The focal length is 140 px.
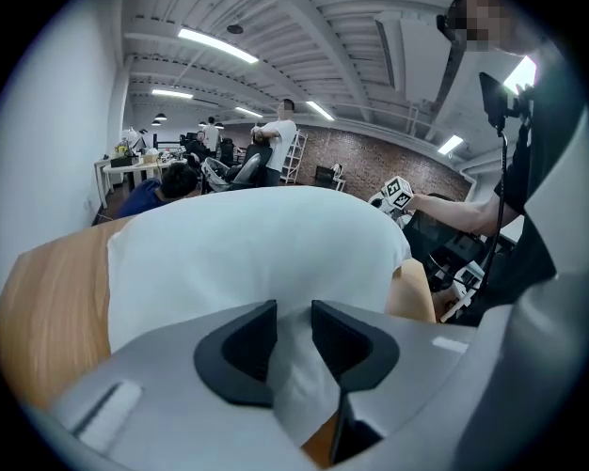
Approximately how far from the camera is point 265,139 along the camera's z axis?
4.781ft

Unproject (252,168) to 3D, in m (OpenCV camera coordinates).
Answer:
(-0.432, -0.694, 1.355)

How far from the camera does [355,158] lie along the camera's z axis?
4273 mm

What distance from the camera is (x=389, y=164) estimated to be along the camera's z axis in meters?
3.734

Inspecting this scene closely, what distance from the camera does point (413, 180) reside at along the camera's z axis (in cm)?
342.1

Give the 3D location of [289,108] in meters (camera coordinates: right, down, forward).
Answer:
(-0.058, -1.554, 1.384)

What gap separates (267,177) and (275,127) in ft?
1.950

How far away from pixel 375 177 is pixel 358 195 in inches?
32.89

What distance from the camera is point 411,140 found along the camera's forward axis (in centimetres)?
300.0

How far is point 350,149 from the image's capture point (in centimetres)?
427.4

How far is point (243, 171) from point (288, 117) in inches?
36.00

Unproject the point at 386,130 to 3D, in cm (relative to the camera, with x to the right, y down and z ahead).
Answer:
(269.3, -307.3, 314.9)

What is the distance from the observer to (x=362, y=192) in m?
4.405

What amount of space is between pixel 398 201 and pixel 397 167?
470.9 centimetres

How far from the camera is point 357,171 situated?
434.9 centimetres

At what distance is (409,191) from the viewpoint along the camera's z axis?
0.410 metres
